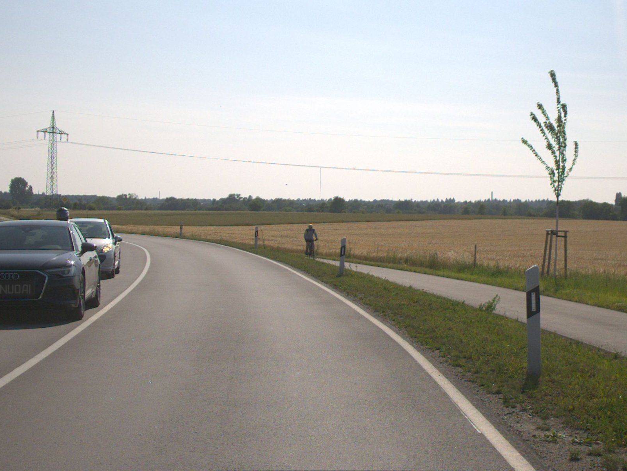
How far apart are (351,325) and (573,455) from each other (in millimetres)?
10094

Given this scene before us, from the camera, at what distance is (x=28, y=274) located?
61.8 ft

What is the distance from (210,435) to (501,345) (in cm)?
682

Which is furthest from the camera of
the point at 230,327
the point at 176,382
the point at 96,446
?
the point at 230,327

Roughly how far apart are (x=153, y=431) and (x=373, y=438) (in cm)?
155

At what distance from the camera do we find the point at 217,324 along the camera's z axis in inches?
732

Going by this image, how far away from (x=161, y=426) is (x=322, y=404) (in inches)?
64.4

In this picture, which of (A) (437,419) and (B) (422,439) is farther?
(A) (437,419)

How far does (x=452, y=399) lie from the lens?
11112 millimetres

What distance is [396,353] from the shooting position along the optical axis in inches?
584

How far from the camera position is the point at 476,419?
394 inches

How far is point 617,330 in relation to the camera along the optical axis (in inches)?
824

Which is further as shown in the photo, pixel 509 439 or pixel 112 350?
pixel 112 350

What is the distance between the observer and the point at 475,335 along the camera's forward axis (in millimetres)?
16635

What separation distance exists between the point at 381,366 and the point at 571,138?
2832 cm

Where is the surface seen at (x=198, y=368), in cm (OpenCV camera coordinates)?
(-114, 131, 1334)

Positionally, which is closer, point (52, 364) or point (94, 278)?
point (52, 364)

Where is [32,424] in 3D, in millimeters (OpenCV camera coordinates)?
(-2019, 1349, 9661)

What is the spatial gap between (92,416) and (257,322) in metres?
8.93

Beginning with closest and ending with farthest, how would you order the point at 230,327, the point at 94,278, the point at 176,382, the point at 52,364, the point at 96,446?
the point at 96,446, the point at 176,382, the point at 52,364, the point at 230,327, the point at 94,278

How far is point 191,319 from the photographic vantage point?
1926 cm

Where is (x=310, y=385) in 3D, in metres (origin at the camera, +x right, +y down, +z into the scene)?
(-0.03, 1.33, 11.98)

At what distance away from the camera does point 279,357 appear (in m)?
14.2
